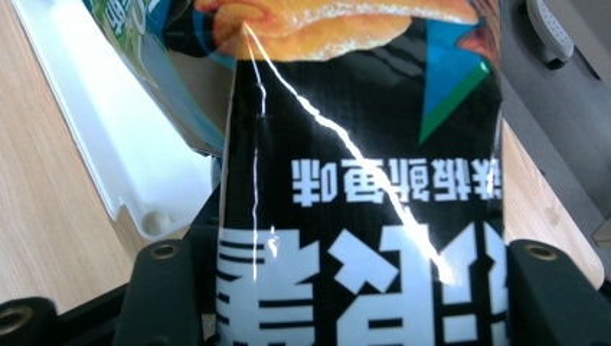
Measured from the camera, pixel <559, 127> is 141.1cm away.
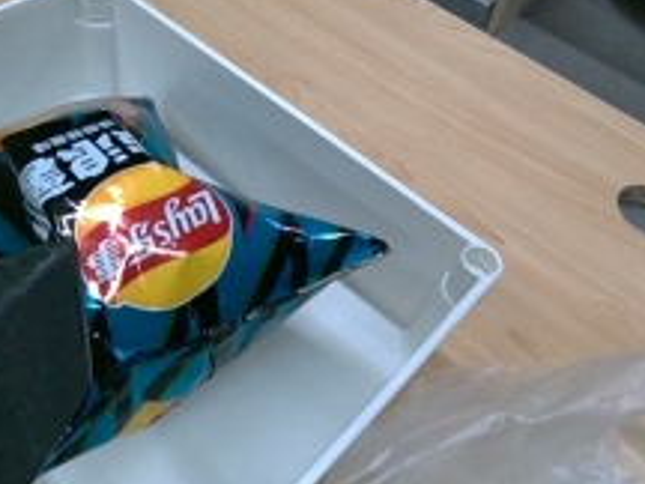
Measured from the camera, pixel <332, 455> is 22.8cm away.
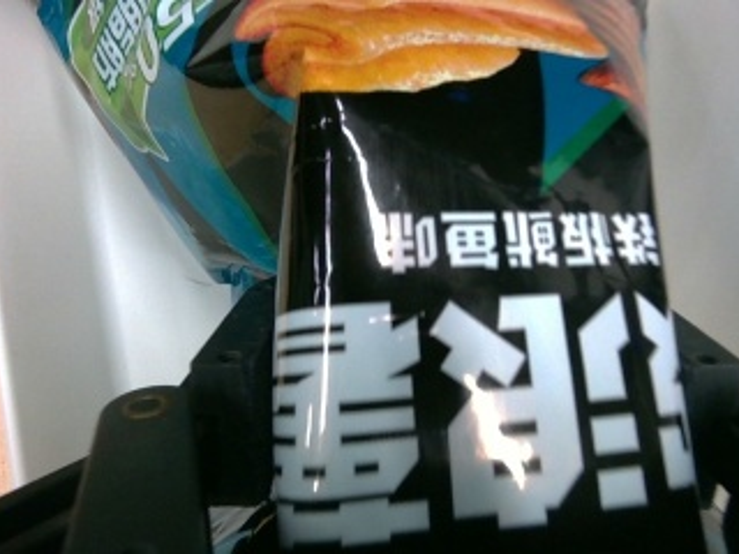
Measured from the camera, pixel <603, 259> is 6.0cm away.
